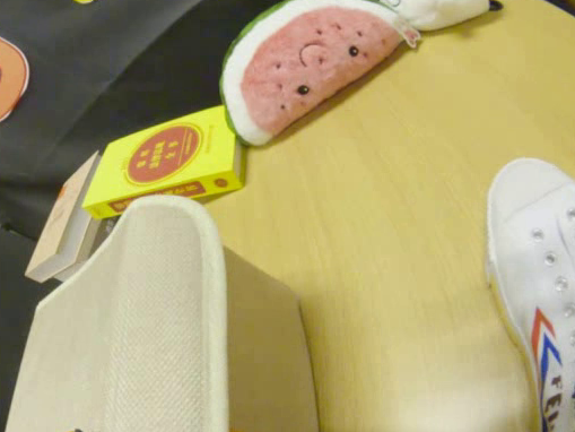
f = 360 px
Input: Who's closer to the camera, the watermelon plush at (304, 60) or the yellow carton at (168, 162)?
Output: The watermelon plush
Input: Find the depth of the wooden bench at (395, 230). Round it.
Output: About 13 in
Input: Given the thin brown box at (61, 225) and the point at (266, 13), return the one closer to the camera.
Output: The point at (266, 13)
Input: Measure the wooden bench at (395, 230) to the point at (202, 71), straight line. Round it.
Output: About 23 in
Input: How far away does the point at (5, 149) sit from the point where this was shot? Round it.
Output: About 28 in
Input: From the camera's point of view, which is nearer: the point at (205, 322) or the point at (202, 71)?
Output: The point at (205, 322)
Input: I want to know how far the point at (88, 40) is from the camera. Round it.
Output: About 24 in
